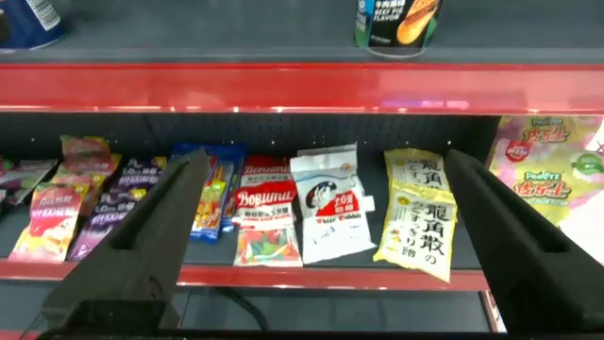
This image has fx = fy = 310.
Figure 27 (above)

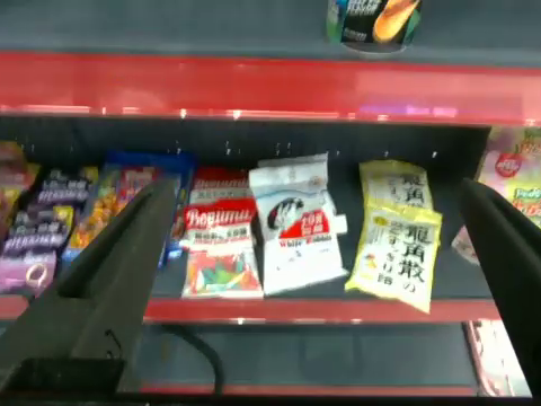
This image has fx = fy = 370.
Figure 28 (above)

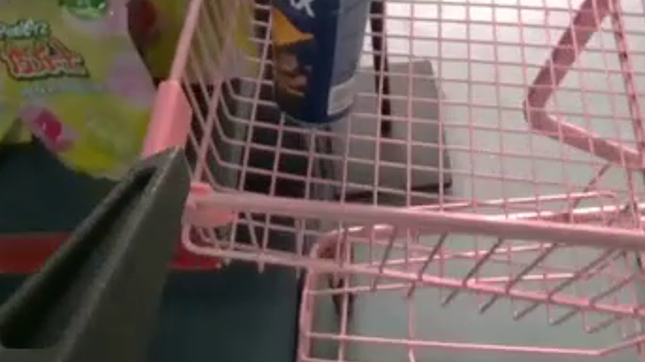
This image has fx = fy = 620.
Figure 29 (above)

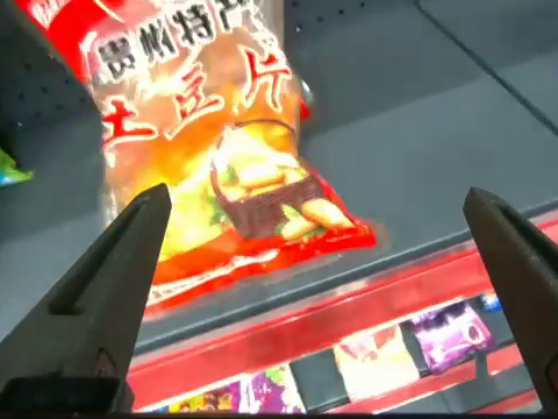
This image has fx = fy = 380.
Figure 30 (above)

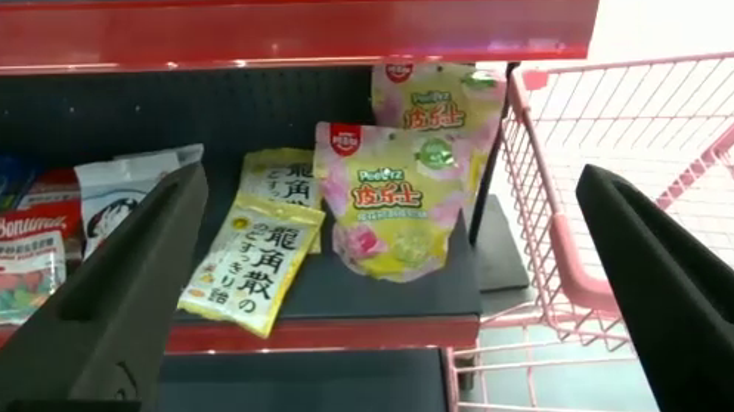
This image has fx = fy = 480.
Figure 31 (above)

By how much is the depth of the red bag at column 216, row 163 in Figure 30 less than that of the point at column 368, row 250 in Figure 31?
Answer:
367 mm.
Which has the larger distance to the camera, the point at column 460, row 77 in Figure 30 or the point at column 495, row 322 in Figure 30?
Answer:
The point at column 495, row 322 in Figure 30.
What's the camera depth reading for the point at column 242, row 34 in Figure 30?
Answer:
252 mm.
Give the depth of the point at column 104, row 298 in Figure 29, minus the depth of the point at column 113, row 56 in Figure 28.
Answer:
-171 mm.
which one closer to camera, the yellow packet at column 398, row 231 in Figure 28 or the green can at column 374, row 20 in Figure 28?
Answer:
The green can.
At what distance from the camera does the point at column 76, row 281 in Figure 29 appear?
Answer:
94 mm.
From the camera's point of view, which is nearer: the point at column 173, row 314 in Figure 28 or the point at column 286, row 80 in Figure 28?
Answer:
The point at column 286, row 80 in Figure 28.
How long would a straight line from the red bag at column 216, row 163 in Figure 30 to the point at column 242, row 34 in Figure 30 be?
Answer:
88 mm.
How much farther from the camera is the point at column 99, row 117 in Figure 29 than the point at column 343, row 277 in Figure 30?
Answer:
298 mm.
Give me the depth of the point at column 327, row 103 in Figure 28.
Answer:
266 mm.
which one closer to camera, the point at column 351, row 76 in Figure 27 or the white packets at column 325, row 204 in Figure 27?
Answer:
The point at column 351, row 76 in Figure 27.
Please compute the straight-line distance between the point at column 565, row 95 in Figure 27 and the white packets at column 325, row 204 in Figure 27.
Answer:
414 mm.
